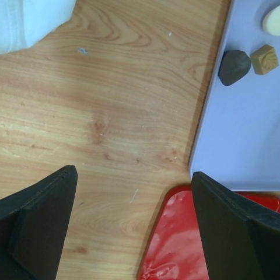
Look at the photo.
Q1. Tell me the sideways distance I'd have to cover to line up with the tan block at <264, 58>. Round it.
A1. Compared with the fingertips, the tan block at <264, 58> sits off to the side by 5 in to the right.

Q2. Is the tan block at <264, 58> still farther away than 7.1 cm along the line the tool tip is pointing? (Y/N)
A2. Y

